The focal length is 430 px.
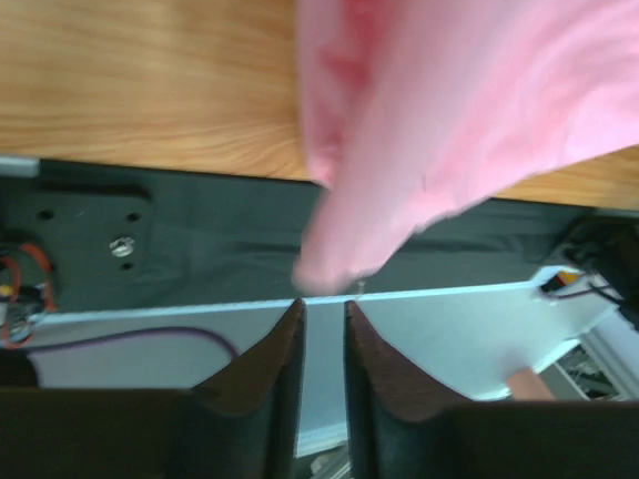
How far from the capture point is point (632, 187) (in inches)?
17.46

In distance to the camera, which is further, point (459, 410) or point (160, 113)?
point (160, 113)

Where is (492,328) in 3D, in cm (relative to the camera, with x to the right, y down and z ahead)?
(24.8, 12.8, 61.3)

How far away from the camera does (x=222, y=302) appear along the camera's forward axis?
1.086 feet

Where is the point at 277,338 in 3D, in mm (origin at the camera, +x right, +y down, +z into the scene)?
(-10, 24, 104)

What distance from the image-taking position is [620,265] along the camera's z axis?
0.465m

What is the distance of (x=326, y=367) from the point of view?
497 mm

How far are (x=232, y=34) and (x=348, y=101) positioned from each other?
69mm

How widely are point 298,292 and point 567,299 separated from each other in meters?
0.477

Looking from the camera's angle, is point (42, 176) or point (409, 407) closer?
point (409, 407)

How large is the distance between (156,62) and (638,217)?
54.8 cm

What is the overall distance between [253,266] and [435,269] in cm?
19.1

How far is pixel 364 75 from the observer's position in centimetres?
22.1

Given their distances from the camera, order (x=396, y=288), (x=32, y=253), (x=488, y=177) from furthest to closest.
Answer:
(x=396, y=288) > (x=488, y=177) > (x=32, y=253)

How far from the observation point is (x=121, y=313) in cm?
29.8

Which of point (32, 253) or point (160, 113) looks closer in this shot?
point (160, 113)

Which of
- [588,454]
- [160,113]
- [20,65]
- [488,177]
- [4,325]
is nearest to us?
[588,454]

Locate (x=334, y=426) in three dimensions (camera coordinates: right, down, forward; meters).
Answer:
(0.024, 0.300, 0.688)

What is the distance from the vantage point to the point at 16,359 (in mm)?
151

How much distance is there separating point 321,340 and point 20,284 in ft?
0.893

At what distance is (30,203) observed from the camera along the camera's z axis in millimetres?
216

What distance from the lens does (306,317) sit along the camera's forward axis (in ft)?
1.298

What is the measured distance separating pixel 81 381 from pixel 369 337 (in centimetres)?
32.1
